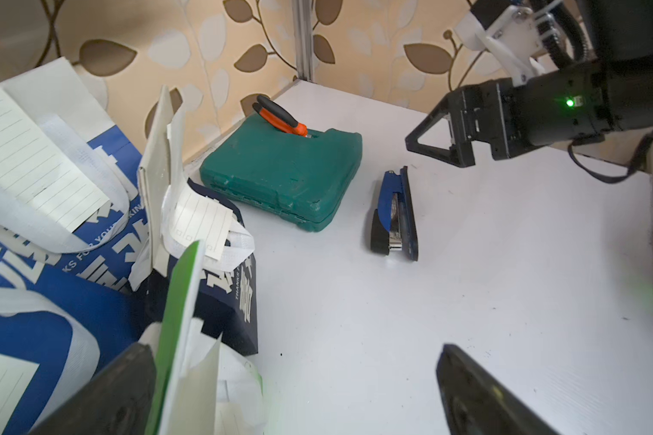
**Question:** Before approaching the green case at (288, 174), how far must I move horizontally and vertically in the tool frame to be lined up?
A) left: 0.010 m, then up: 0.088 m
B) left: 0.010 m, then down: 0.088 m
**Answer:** B)

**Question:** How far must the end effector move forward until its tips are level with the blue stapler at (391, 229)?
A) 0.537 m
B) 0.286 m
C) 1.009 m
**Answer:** B)

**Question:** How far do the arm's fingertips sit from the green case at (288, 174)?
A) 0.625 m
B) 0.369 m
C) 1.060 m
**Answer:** B)

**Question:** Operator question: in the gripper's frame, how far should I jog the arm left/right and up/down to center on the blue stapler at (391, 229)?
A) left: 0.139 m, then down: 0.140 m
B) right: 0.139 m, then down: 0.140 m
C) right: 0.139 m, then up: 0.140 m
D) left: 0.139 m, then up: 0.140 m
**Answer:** B)

